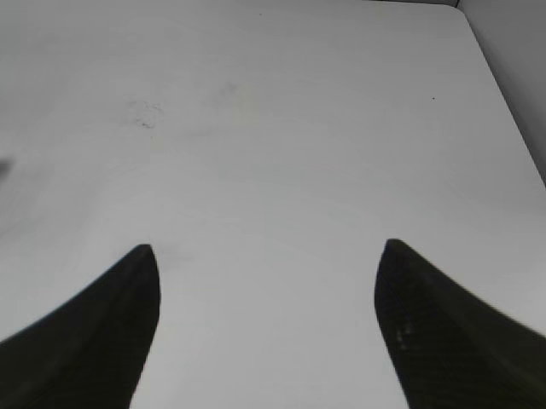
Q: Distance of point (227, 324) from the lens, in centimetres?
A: 31.4 cm
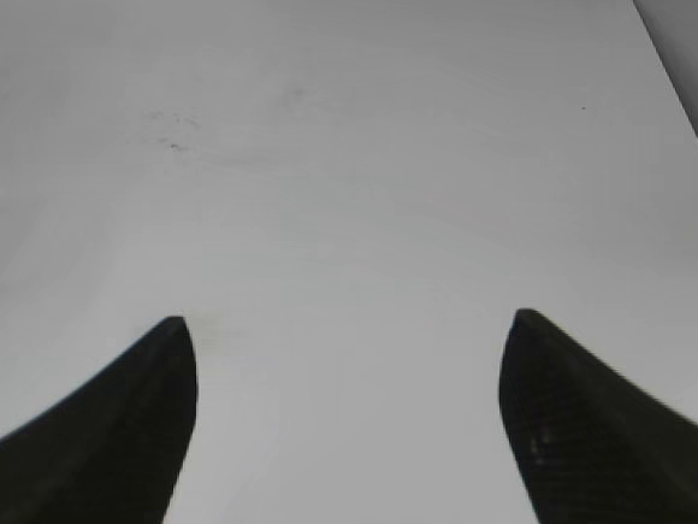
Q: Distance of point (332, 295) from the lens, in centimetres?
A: 36.4 cm
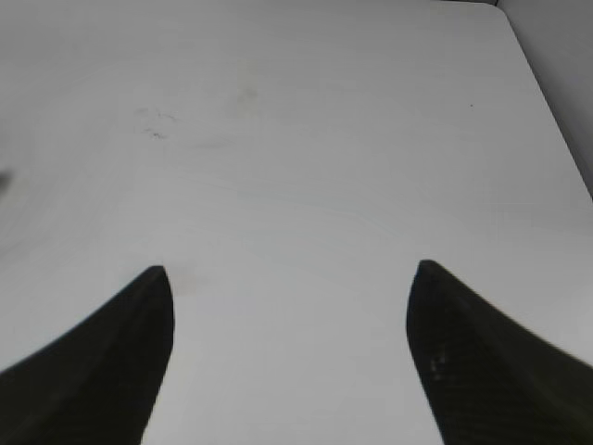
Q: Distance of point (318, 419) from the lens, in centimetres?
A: 28.9 cm
